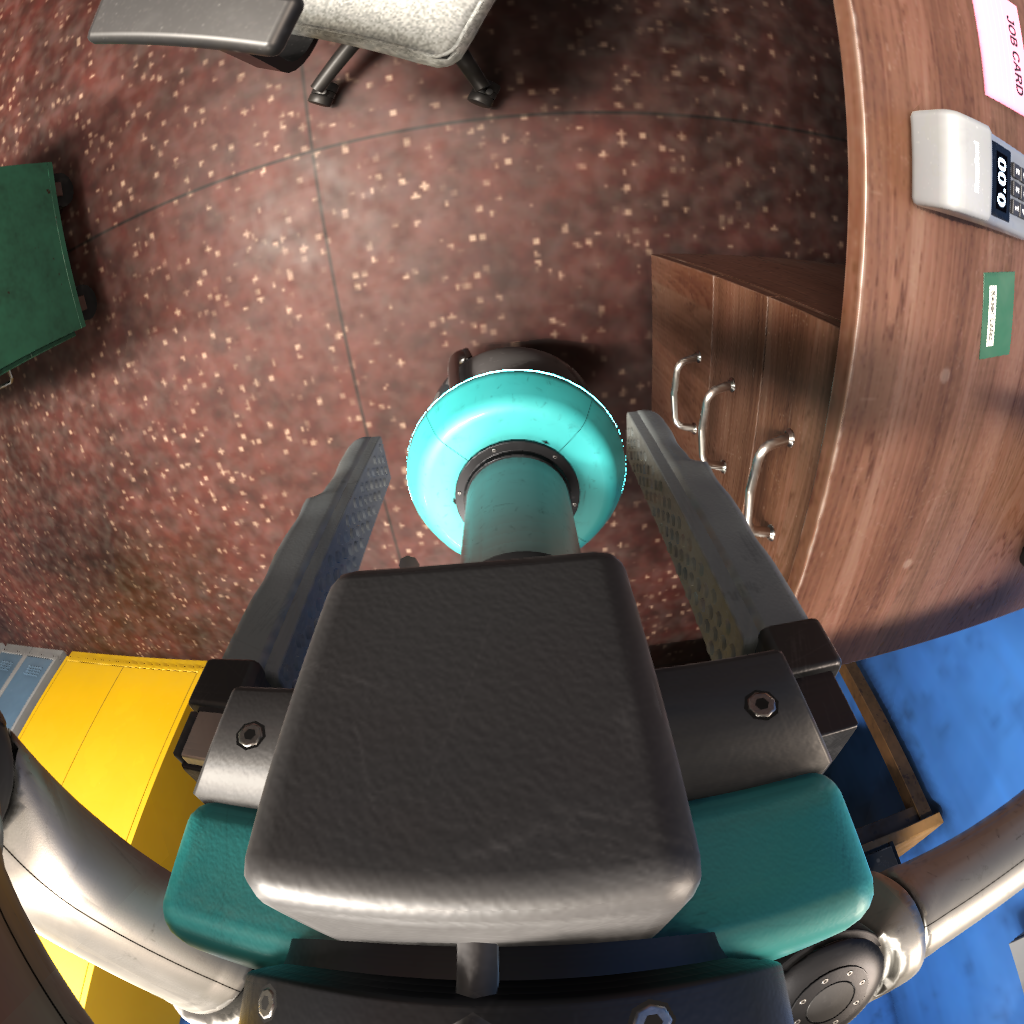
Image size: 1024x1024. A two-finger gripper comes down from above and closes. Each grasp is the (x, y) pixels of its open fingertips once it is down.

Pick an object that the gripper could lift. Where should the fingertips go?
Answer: [[924, 105], [941, 218]]

